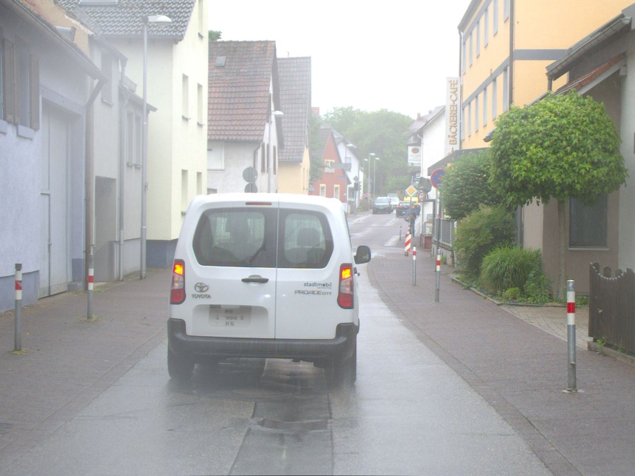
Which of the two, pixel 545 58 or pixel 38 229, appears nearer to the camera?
pixel 38 229

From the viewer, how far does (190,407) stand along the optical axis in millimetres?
11795

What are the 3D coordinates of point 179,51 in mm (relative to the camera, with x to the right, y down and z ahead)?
(-3863, -5185, 37902)

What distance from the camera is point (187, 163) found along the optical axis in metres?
38.5

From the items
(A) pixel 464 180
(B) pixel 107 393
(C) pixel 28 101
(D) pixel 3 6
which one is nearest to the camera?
(B) pixel 107 393

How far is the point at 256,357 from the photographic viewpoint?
11922mm

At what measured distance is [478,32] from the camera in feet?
187

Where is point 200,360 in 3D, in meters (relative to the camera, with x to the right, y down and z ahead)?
(-1.04, 1.08, 12.03)

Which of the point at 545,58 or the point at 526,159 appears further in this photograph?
the point at 545,58

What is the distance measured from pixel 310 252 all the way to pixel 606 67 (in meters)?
19.9

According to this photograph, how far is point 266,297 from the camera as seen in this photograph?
12.0 m

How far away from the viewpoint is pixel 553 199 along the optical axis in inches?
1008

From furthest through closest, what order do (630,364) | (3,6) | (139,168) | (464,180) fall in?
(464,180), (139,168), (3,6), (630,364)

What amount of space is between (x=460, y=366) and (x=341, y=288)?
3140 millimetres

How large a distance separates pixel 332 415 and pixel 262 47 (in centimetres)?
5591

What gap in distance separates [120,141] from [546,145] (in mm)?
10031

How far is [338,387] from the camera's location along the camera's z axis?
40.0 ft

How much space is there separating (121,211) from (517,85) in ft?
49.0

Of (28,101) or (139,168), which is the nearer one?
(28,101)

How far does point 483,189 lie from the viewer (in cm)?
3664

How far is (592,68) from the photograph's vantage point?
106 feet

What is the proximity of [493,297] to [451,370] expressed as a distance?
39.8ft

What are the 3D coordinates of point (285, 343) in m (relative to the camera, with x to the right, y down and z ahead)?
(-0.28, 0.92, 11.96)
